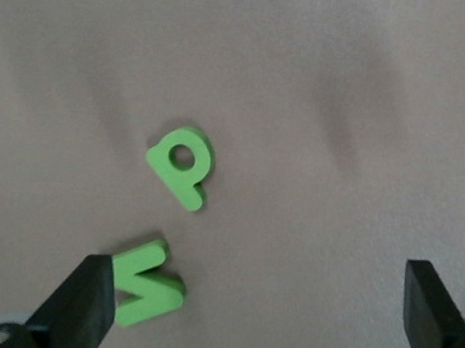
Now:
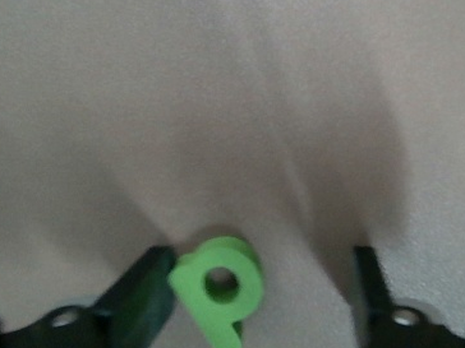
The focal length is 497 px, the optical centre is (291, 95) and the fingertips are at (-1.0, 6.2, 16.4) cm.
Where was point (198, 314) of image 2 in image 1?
[169, 180]
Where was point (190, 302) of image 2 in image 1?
[162, 172]
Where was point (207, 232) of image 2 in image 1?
[171, 124]
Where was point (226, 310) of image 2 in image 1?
[187, 175]
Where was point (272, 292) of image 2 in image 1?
[225, 165]
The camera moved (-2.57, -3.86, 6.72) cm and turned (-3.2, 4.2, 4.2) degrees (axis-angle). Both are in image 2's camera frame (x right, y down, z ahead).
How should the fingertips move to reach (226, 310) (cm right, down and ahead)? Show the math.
Match in image 1: (187, 175)
Lens distortion: small
Without the rotation = (187, 175) rotated by (3.2, -4.2, -4.2) degrees = (155, 157)
Disparity in y = 157 - 310 = -153 px
Pixels from centre = 157 - 95 = 62 px
Depth = (focal length * move down - pixels from centre * move ahead) / disparity = (497 * (-3.86) - 62 * 6.72) / (-153) = (-1918.42 - 416.64) / (-153) = -2335.06 / (-153) = 15.3 cm
Right of the camera = (x - centre x) * depth / focal length = (226 - 291) * 15.3 / 497 = -2.0 cm
Down from the camera = (y - centre y) * depth / focal length = (310 - 95) * 15.3 / 497 = 6.6 cm
Offset = (right, down, depth) - fingertips = (-2.0, 6.6, 15.3) - (-1.0, 6.2, 16.4) = (-1.0, 0.4, -1.1) cm
Between the fingers? yes
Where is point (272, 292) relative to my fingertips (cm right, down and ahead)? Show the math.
Match in image 1: (225, 165)
Lens distortion: small
Without the rotation = (225, 165) rotated by (3.2, -4.2, -4.2) degrees = (192, 144)
Disparity in y = 144 - 292 = -148 px
Pixels from centre = 144 - 95 = 49 px
Depth = (focal length * move down - pixels from centre * move ahead) / disparity = (497 * (-3.86) - 49 * 6.72) / (-148) = (-1918.42 - 329.28) / (-148) = -2247.7 / (-148) = 15.2 cm
Right of the camera = (x - centre x) * depth / focal length = (272 - 291) * 15.2 / 497 = -0.6 cm
Down from the camera = (y - centre y) * depth / focal length = (292 - 95) * 15.2 / 497 = 6.0 cm
Offset = (right, down, depth) - fingertips = (-0.6, 6.0, 15.2) - (-1.0, 6.2, 16.4) = (0.4, -0.2, -1.2) cm
Between the fingers? yes
